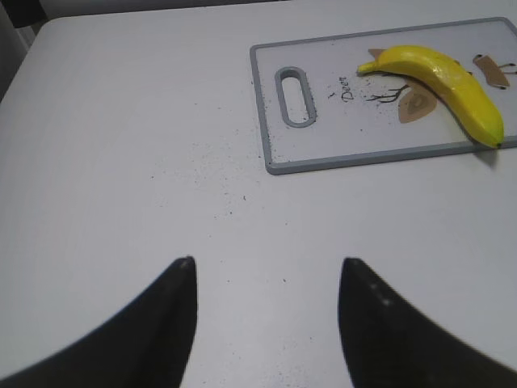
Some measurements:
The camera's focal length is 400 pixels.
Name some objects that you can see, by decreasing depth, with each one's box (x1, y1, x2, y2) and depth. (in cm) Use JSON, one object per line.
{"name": "gray cutting board", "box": [250, 18, 517, 175], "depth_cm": 45.1}
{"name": "yellow banana", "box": [358, 45, 504, 148], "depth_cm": 43.7}

